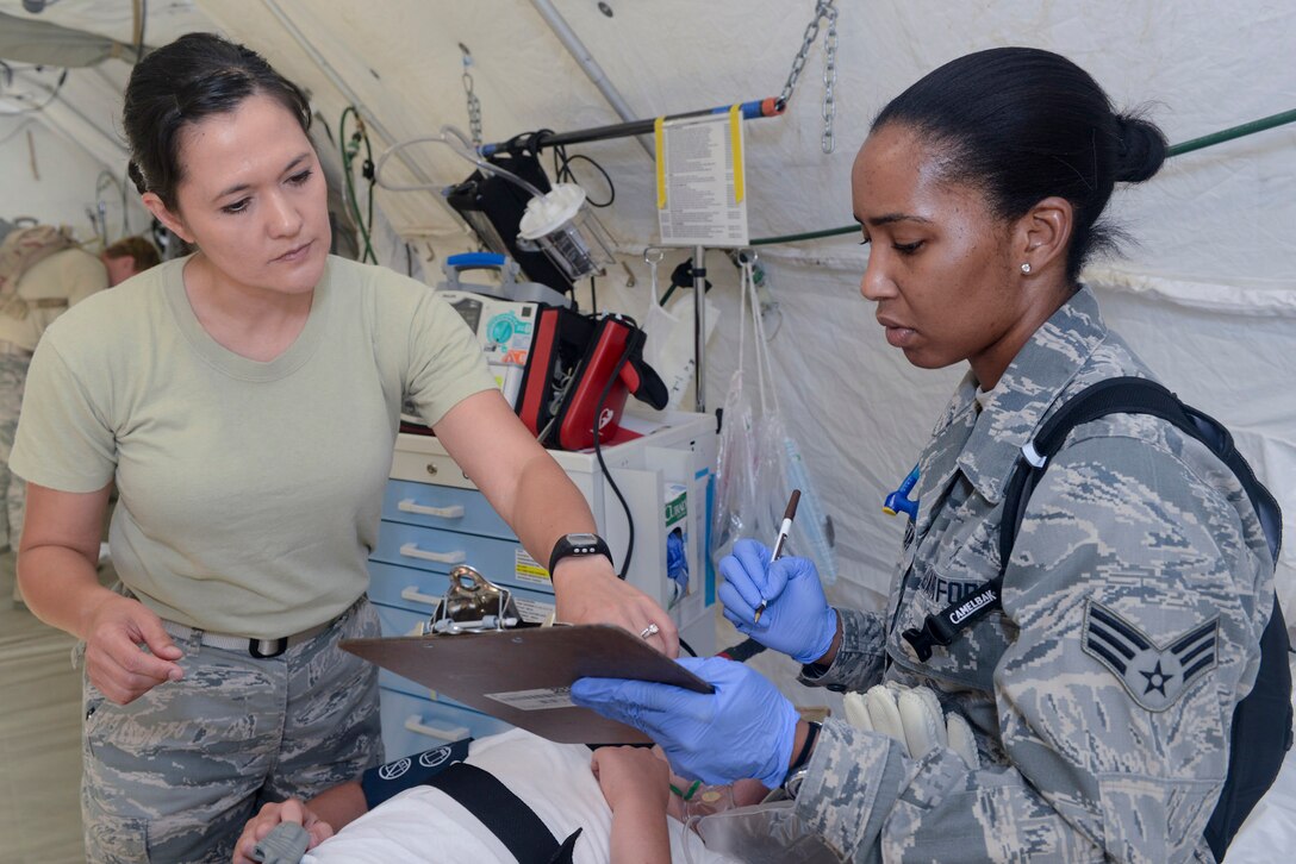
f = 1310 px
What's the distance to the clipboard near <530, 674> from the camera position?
953mm.

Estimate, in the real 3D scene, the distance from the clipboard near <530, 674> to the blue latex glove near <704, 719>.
132mm.

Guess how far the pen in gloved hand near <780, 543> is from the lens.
1140mm.

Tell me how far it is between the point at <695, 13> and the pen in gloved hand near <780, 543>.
696mm.

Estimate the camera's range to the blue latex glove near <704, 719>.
915mm.

